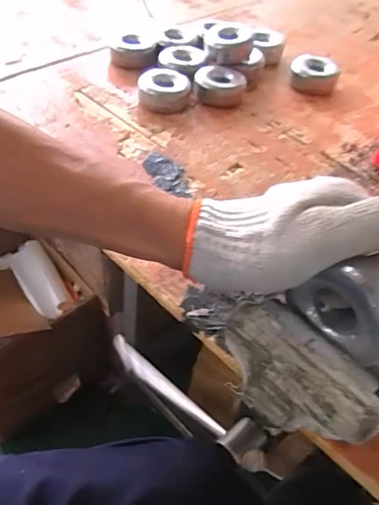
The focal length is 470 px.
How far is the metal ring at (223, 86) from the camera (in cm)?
70.5
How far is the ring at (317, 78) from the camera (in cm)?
74.6
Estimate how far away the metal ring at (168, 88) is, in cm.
69.5
